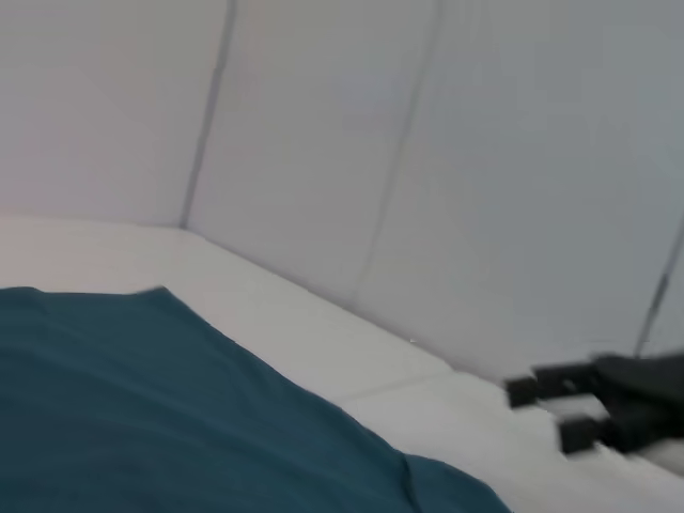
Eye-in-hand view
Which of the spot at pixel [192, 16] and the blue shirt at [160, 406] is at the front, depth-wise?
The blue shirt at [160, 406] is closest.
For this image, determine the depth of the spot at pixel [374, 22].
Around 95.4 centimeters.
Okay, the spot at pixel [417, 252] versus the spot at pixel [644, 299]: which one's closer to the camera?
I'd say the spot at pixel [644, 299].
100 centimeters: is the spot at pixel [618, 171] farther than that from the camera?
no
Camera distance of the spot at pixel [243, 117]?
110.0 centimeters.
What distance is there between the blue shirt at [160, 406] and the spot at pixel [417, 252]?
That's roughly 49.3 centimeters.
The spot at pixel [618, 171] from the spot at pixel [374, 22], distance?
About 41.1 centimeters apart.
Report the depth value at the spot at pixel [120, 29].
Maybe 96.6 centimeters.
